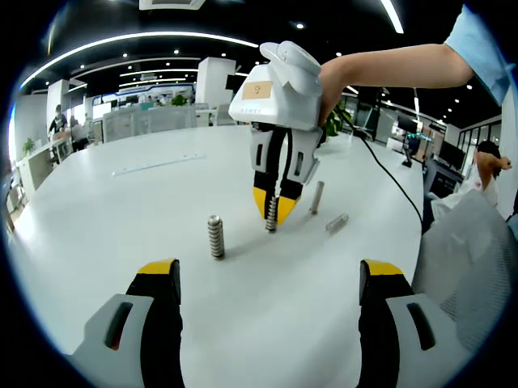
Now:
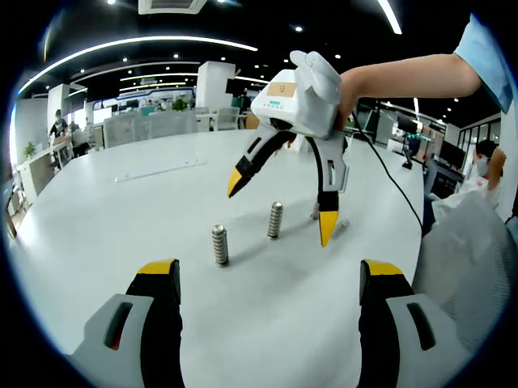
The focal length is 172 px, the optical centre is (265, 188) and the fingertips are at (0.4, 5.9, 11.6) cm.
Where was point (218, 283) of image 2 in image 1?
[215, 276]
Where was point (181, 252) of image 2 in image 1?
[179, 246]
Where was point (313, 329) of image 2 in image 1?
[311, 327]
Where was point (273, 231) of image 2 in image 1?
[270, 224]
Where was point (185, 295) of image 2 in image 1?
[184, 294]
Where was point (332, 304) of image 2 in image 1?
[330, 301]
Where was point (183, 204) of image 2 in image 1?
[180, 197]
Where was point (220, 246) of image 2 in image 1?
[216, 237]
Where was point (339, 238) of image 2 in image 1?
[338, 233]
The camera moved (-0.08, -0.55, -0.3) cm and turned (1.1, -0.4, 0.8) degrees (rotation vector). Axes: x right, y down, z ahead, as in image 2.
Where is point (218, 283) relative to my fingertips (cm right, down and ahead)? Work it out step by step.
In image 1: (215, 276)
Lens distortion: too large to triangulate
Depth by eye ≈ 16.5 cm
Right of the camera ≈ -5.3 cm
Down from the camera ≈ 10.5 cm
Offset = (right, down, depth) - fingertips = (-5.3, 10.5, 16.5) - (0.4, 5.9, 11.6) = (-5.7, 4.6, 4.9) cm
If I closed now, would that point be between the fingertips? no
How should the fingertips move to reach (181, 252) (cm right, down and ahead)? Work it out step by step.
In image 1: (179, 246)
Lens distortion: too large to triangulate
Depth by eye ≈ 19.6 cm
Right of the camera ≈ -11.1 cm
Down from the camera ≈ 8.4 cm
Offset = (right, down, depth) - fingertips = (-11.1, 8.4, 19.6) - (0.4, 5.9, 11.6) = (-11.5, 2.5, 8.0) cm
If I closed now, would that point be between the fingertips? no
